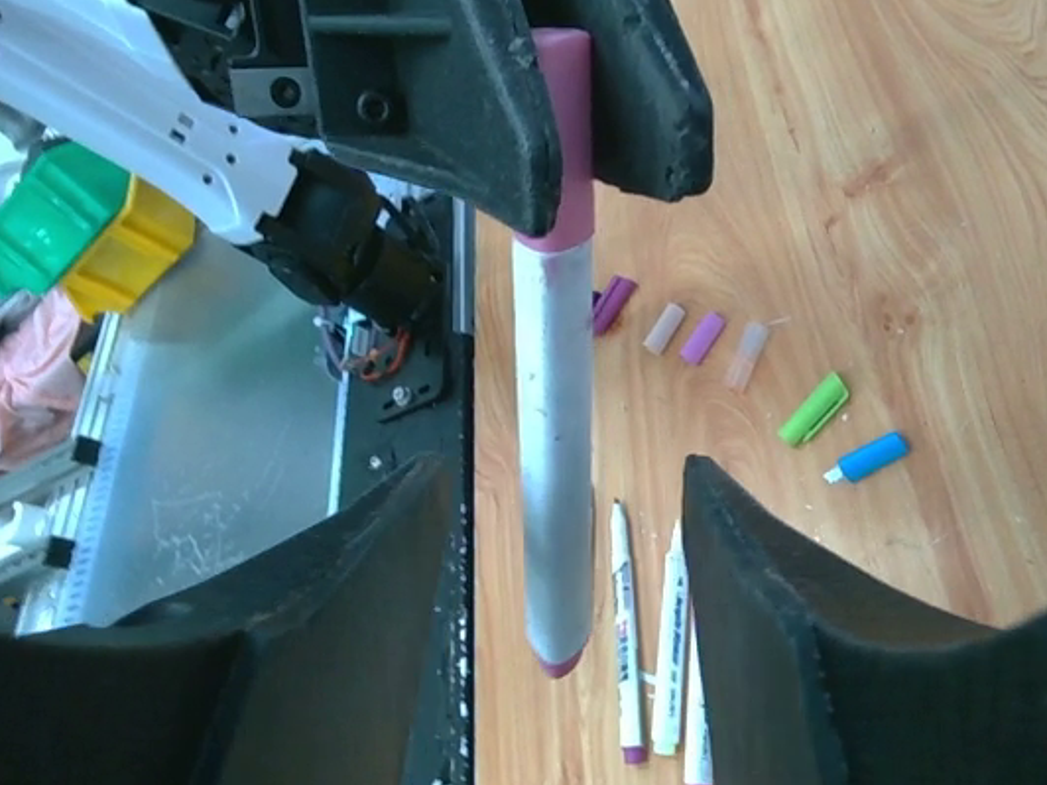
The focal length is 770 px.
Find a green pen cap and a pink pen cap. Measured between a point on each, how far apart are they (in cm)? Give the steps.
Green pen cap: at (831, 396), depth ≈ 37.5 cm
Pink pen cap: at (709, 329), depth ≈ 43.3 cm
Difference across the image ≈ 6.3 cm
Depth difference = 43.3 − 37.5 = 5.8 cm
Distance = √(difference across the image² + depth difference²) = √(6.3² + 5.8²) = 8.6 cm
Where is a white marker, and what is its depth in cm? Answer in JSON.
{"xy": [670, 667], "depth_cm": 36.6}
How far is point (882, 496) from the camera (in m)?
0.35
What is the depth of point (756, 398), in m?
0.41
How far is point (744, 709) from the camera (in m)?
0.08
